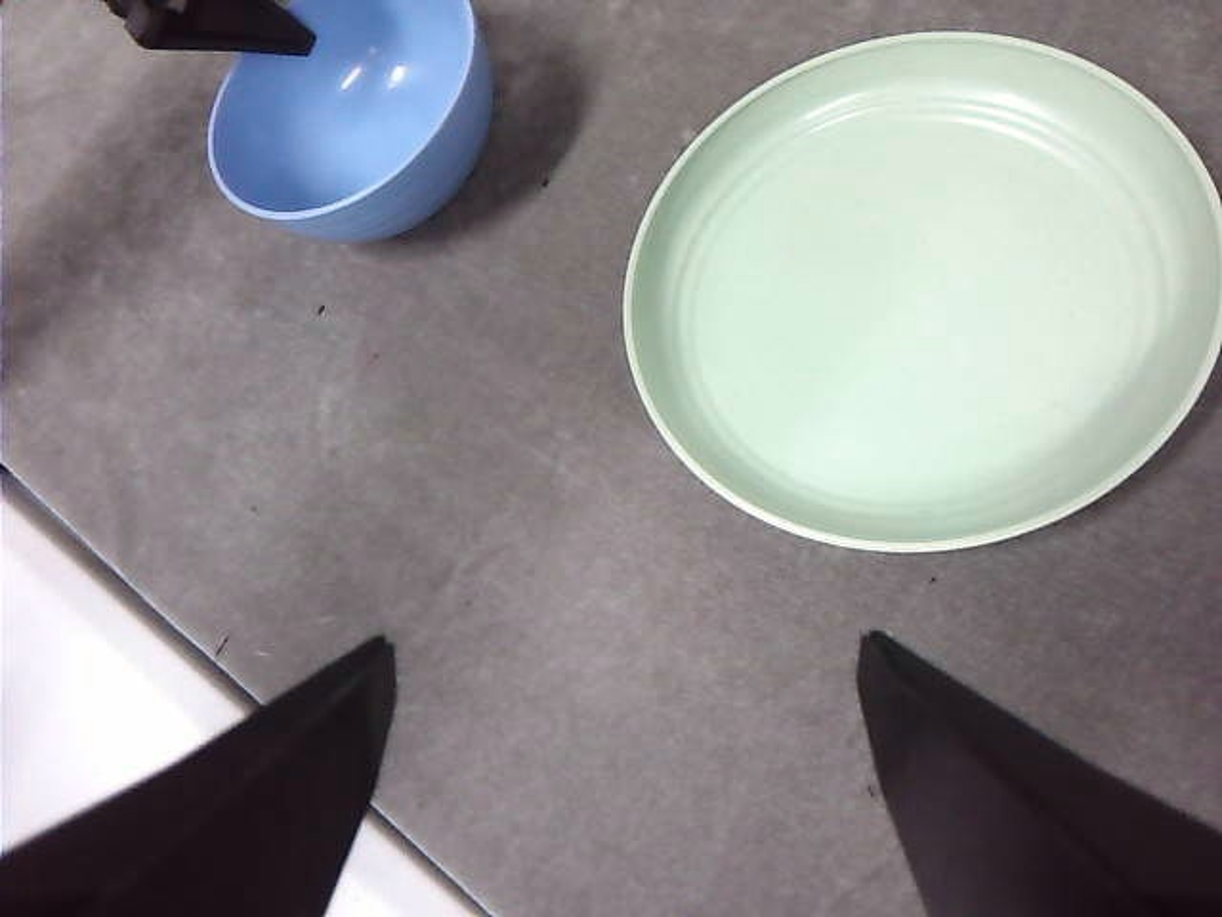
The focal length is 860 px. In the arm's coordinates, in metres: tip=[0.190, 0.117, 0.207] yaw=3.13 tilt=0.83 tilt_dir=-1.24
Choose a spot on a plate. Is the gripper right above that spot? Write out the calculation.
Plate: pixel (936, 287)
Spot straight below the gripper: (815, 753)
Gap right in the image ≈ 0.057 m
Gap up in the image ≈ 0.163 m
Image right, in the arm's axes = (cos(yaw), sin(yaw)) = (cos(3.13), sin(3.13)) = (-1.000, 0.012)
Image up, in the arm's axes = (-sin(yaw), cos(yaw)) = (-0.012, -1.000)
Move = gap right * image right + gap up * image up = 0.057 * (-1.000, 0.012) + 0.163 * (-0.012, -1.000) = (-0.059, -0.162) m
New position = tip + move = (0.190, 0.117) + (-0.059, -0.162) = (0.131, -0.045) m
Distance to move = sqrt((-0.059)^2 + (-0.162)^2) = 0.172 m
Lined up (within 0.02 m)? 0.172 >= 0.02, so no
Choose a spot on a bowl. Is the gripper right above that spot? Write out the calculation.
Bowl: pixel (354, 115)
Spot straight below the gripper: (815, 753)
Gap right in the image ≈ -0.197 m
Gap up in the image ≈ 0.296 m
Image right, in the arm's axes = (cos(yaw), sin(yaw)) = (cos(3.13), sin(3.13)) = (-1.000, 0.012)
Image up, in the arm's axes = (-sin(yaw), cos(yaw)) = (-0.012, -1.000)
Move = gap right * image right + gap up * image up = -0.197 * (-1.000, 0.012) + 0.296 * (-0.012, -1.000) = (0.193, -0.298) m
New position = tip + move = (0.190, 0.117) + (0.193, -0.298) = (0.383, -0.181) m
Distance to move = sqrt(0.193^2 + (-0.298)^2) = 0.355 m
Lined up (within 0.02 m)? 0.355 >= 0.02, so no
